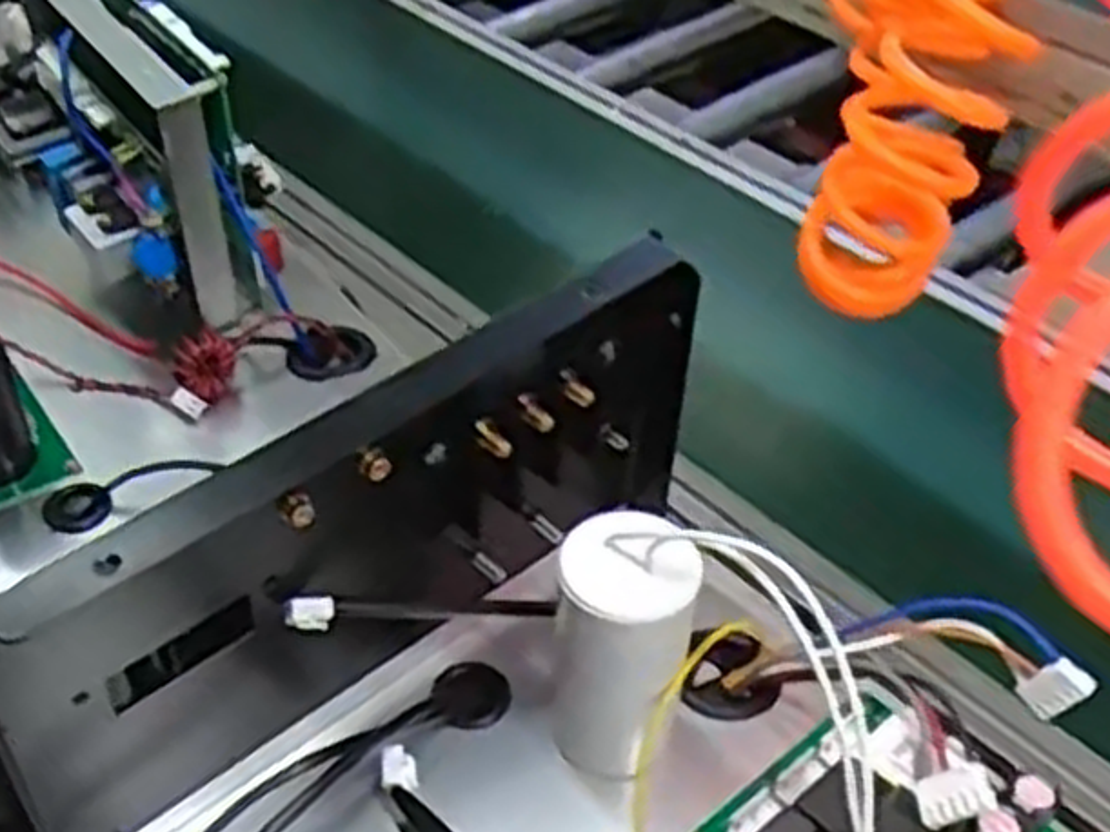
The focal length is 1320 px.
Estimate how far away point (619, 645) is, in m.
0.429
